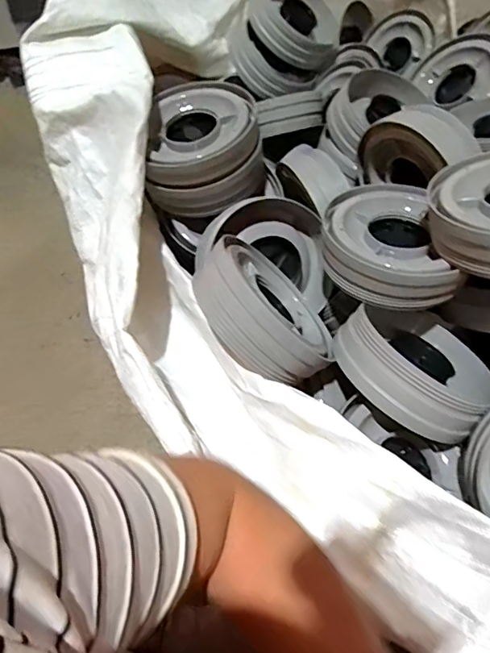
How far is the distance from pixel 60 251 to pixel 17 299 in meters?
0.17

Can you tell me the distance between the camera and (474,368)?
1.677ft

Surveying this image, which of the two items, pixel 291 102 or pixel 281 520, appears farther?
pixel 291 102

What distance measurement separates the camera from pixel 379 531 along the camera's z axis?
0.39 m

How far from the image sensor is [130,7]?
0.65 meters

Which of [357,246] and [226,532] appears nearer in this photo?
[226,532]

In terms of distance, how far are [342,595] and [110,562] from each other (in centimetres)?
14.3

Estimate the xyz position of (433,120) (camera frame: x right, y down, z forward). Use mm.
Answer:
(206, -226, 539)

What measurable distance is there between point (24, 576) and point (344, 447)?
28.4 cm

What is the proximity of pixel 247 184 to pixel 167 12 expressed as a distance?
1.129ft

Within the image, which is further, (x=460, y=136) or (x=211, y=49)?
(x=211, y=49)

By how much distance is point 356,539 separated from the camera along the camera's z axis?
40.5 cm

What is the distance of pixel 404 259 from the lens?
0.50 m

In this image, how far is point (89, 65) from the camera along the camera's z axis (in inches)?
24.83

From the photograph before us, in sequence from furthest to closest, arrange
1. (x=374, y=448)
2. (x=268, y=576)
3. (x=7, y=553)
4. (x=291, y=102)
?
(x=291, y=102), (x=374, y=448), (x=268, y=576), (x=7, y=553)

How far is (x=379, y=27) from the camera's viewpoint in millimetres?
1017

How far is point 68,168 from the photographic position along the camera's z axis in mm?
657

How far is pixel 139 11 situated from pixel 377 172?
0.39 metres

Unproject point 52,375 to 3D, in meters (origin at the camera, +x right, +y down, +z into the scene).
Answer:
(-0.405, 0.103, 1.036)

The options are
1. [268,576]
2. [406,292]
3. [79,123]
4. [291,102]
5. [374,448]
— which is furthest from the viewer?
[291,102]

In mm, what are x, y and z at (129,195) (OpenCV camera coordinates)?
(-120, -136, 512)

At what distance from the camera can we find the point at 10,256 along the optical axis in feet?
4.04

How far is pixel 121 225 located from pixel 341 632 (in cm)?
39.5
